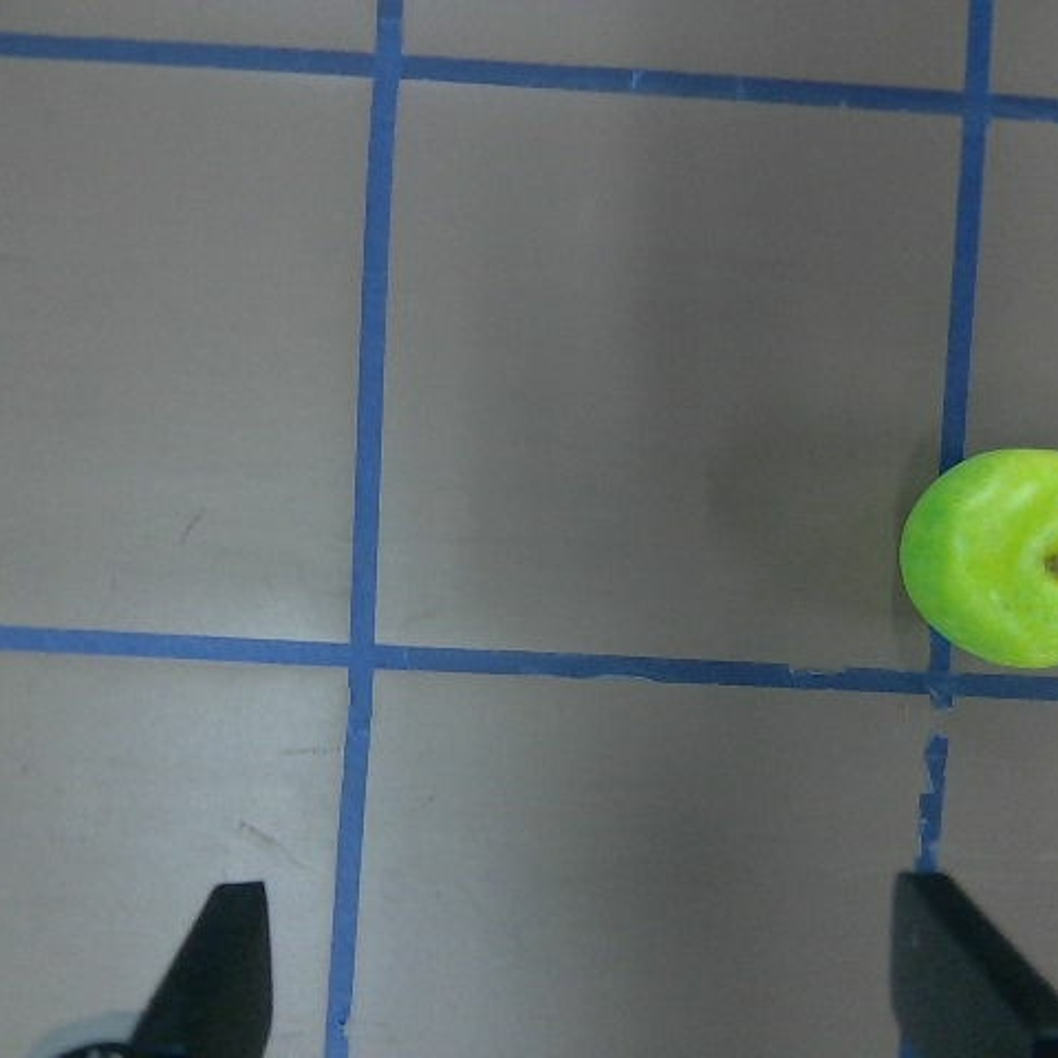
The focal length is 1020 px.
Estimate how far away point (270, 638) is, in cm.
41.4
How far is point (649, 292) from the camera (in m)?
0.414
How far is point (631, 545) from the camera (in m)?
0.418
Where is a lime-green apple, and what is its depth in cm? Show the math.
Location: (1026, 549)
Opposite edges: (1024, 450), (1024, 666)
Size in pixels = 666 − 450 = 216 px
Physical size ≈ 7.8 cm
Depth = focal length × physical size ÷ size in pixels = 1020 × 7.8 ÷ 216 = 36.8 cm
